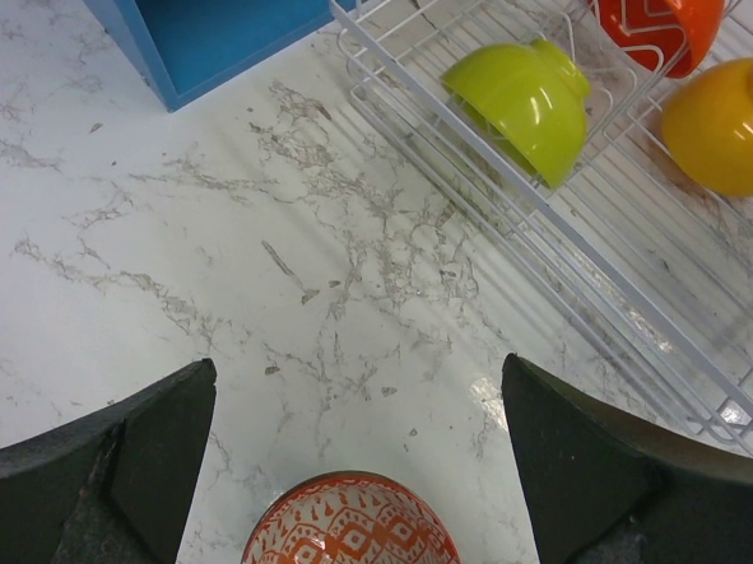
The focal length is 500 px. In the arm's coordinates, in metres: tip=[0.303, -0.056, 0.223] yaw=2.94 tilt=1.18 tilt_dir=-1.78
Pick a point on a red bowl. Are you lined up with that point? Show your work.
Red bowl: pixel (348, 540)
Spot straight below the gripper: (357, 423)
Offset right in the image ≈ -0.006 m
Offset up in the image ≈ -0.072 m
Image right, in the arm's axes = (cos(yaw), sin(yaw)) = (cos(2.94), sin(2.94)) = (-0.980, 0.200)
Image up, in the arm's axes = (-sin(yaw), cos(yaw)) = (-0.200, -0.980)
Move = offset right × image right + offset up × image up = -0.006 × (-0.980, 0.200) + (-0.072) × (-0.200, -0.980) = (0.020, 0.069) m
New position = tip + move = (0.303, -0.056) + (0.020, 0.069) = (0.323, 0.013) m
Distance to move = √(0.020² + 0.069²) = 0.072 m
Lined up (within 0.02 m)? 0.072 ≥ 0.02, so no
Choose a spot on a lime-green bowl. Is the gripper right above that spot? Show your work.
Lime-green bowl: pixel (524, 92)
Spot straight below the gripper: (357, 423)
Offset right in the image ≈ 0.101 m
Offset up in the image ≈ 0.188 m
Image right, in the arm's axes = (cos(yaw), sin(yaw)) = (cos(2.94), sin(2.94)) = (-0.980, 0.200)
Image up, in the arm's axes = (-sin(yaw), cos(yaw)) = (-0.200, -0.980)
Move = offset right × image right + offset up × image up = 0.101 × (-0.980, 0.200) + 0.188 × (-0.200, -0.980) = (-0.137, -0.164) m
New position = tip + move = (0.303, -0.056) + (-0.137, -0.164) = (0.166, -0.220) m
Distance to move = √((-0.137)² + (-0.164)²) = 0.214 m
Lined up (within 0.02 m)? 0.214 ≥ 0.02, so no
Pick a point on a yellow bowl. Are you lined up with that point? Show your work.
Yellow bowl: pixel (714, 115)
Spot straight below the gripper: (357, 423)
Offset right in the image ≈ 0.271 m
Offset up in the image ≈ 0.224 m
Image right, in the arm's axes = (cos(yaw), sin(yaw)) = (cos(2.94), sin(2.94)) = (-0.980, 0.200)
Image up, in the arm's axes = (-sin(yaw), cos(yaw)) = (-0.200, -0.980)
Move = offset right × image right + offset up × image up = 0.271 × (-0.980, 0.200) + 0.224 × (-0.200, -0.980) = (-0.310, -0.165) m
New position = tip + move = (0.303, -0.056) + (-0.310, -0.165) = (-0.007, -0.221) m
Distance to move = √((-0.310)² + (-0.165)²) = 0.351 m
Lined up (within 0.02 m)? 0.351 ≥ 0.02, so no
